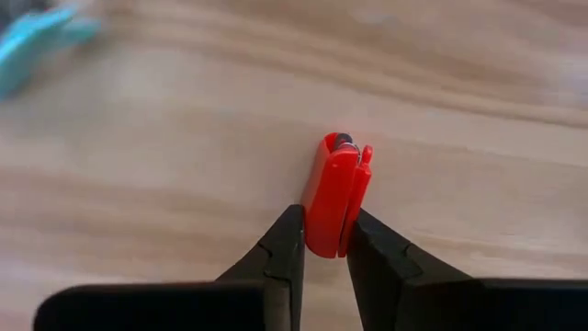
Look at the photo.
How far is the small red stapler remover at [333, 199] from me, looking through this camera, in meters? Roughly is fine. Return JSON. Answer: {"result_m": 0.09}
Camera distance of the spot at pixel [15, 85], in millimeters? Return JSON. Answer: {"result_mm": 99}
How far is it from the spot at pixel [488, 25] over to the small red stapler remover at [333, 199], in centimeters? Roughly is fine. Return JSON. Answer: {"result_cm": 7}
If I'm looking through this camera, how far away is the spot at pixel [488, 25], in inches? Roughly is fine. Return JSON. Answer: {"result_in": 3}
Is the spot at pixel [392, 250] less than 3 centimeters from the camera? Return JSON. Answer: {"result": false}
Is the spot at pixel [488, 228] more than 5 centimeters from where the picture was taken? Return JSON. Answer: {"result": true}
